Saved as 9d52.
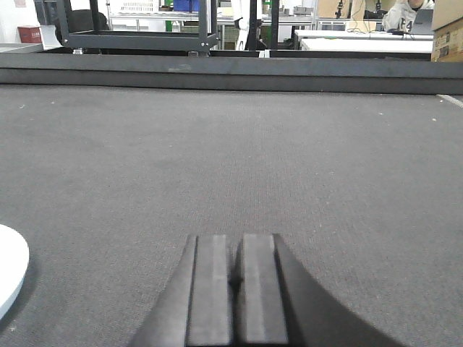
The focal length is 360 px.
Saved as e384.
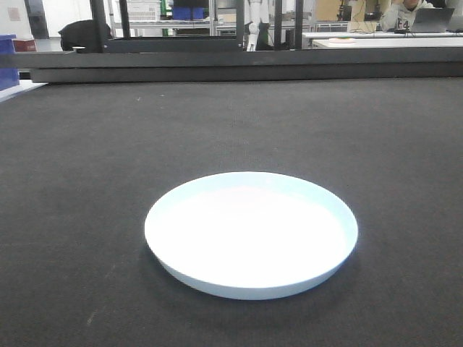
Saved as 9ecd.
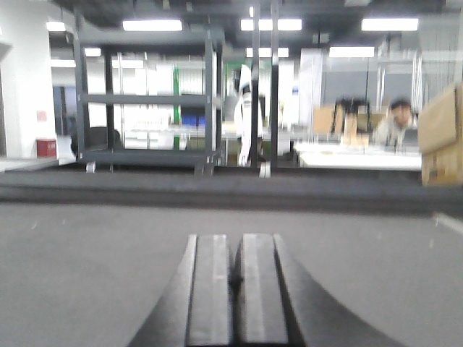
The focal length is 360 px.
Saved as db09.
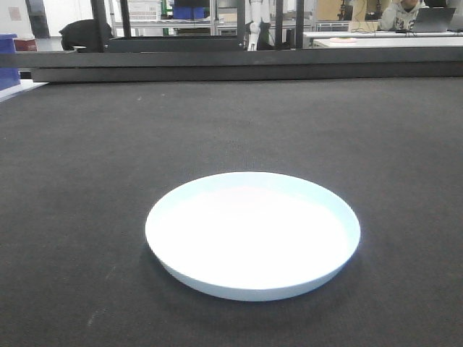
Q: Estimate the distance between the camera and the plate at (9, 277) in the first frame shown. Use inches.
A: 11.8 inches
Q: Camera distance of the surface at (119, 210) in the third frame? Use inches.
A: 38.9 inches
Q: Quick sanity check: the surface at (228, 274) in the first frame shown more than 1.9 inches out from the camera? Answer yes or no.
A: Yes
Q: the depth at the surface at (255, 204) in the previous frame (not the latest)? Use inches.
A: 38.9 inches
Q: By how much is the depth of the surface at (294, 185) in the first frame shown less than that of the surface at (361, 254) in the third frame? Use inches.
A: 7.8 inches
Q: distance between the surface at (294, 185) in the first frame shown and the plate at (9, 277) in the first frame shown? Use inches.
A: 12.9 inches
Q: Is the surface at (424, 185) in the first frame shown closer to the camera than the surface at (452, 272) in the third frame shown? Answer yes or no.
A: Yes
